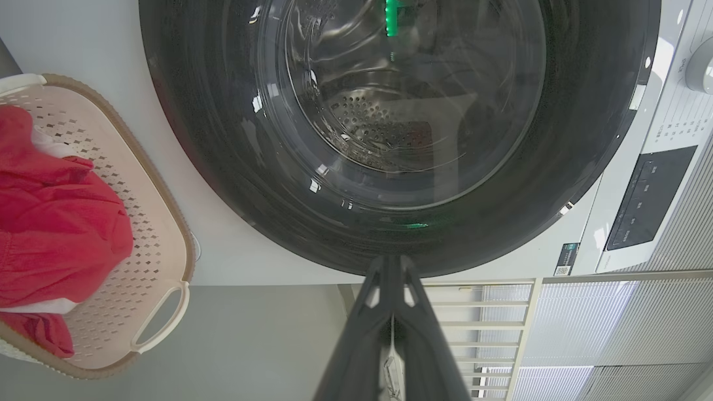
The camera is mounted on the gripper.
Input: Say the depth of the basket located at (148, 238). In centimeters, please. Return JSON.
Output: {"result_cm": 45.8}
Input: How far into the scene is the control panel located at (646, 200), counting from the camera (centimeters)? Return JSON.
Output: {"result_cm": 42.1}
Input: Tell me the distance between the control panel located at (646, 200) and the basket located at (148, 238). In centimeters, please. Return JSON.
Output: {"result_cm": 70.6}
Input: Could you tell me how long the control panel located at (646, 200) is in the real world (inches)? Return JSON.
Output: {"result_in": 5.9}
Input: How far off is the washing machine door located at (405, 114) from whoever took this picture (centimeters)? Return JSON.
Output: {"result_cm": 39.1}
